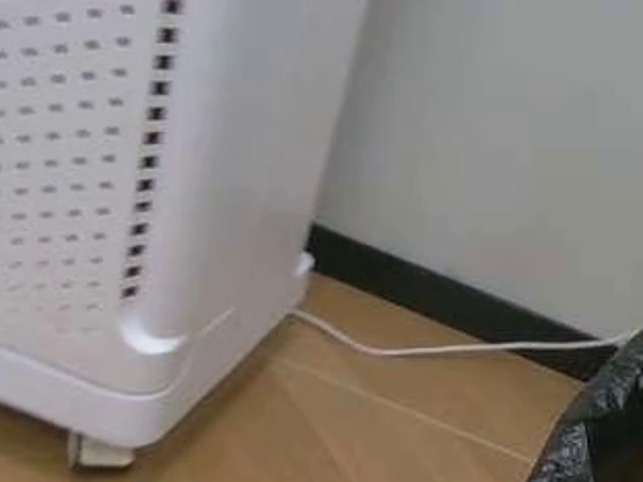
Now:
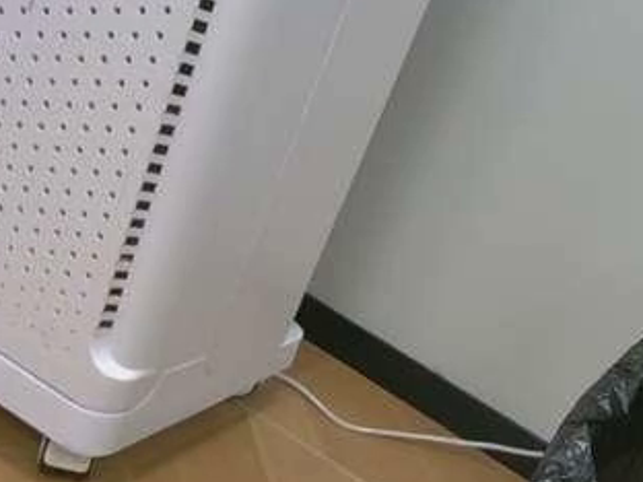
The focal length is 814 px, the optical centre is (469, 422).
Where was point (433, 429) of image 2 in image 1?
[457, 338]
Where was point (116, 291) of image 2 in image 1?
[134, 251]
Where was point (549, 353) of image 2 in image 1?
[569, 235]
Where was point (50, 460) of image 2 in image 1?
[88, 458]
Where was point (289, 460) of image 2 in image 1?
[327, 402]
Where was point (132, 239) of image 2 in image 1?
[144, 186]
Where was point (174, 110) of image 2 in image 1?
[170, 11]
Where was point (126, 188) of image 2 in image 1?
[128, 122]
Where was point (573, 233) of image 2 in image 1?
[581, 97]
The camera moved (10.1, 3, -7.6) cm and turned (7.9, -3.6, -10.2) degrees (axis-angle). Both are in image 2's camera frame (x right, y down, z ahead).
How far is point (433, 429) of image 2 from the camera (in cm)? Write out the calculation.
Match in image 1: (457, 338)
Lens distortion: small
With the camera's turn undone = (457, 338) rotated by (-7.9, 3.6, 10.2) degrees = (513, 454)
Parallax in x = 513 - 433 = 80 px
Pixels from centre = 513 - 469 = 44 px
Depth = (focal length * move right - pixels from centre * move ahead) / parallax = (814 * 10.1 - 44 * (-7.6)) / 80 = (8221.4 - (-334.4)) / 80 = 8555.8 / 80 = 106.9 cm
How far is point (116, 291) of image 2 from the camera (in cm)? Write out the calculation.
Match in image 1: (134, 251)
Lens distortion: small
With the camera's turn undone = (134, 251) rotated by (-7.9, 3.6, 10.2) degrees = (223, 318)
Parallax in x = 223 - 116 = 107 px
Pixels from centre = 223 - 469 = -246 px
Depth = (focal length * move right - pixels from centre * move ahead) / parallax = (814 * 10.1 - (-246) * (-7.6)) / 107 = (8221.4 - 1869.6) / 107 = 6351.8 / 107 = 59.4 cm
